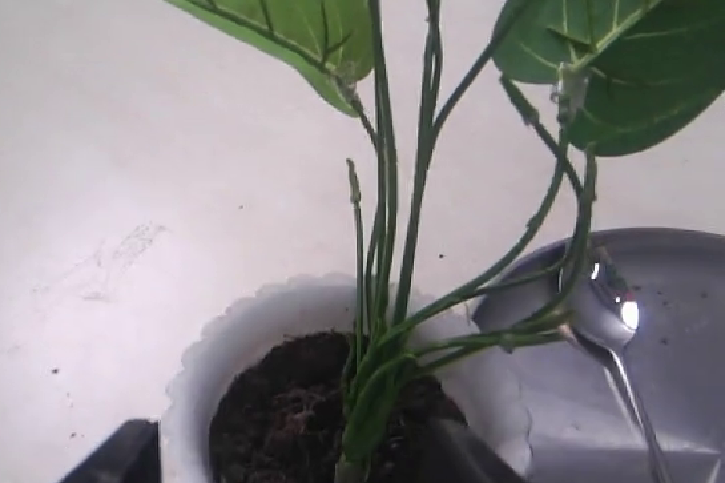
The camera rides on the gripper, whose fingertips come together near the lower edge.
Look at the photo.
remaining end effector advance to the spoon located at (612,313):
22 centimetres
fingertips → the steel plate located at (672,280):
32 centimetres
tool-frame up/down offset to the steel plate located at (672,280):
5 centimetres down
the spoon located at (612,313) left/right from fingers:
17 centimetres right
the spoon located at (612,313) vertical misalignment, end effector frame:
6 centimetres down
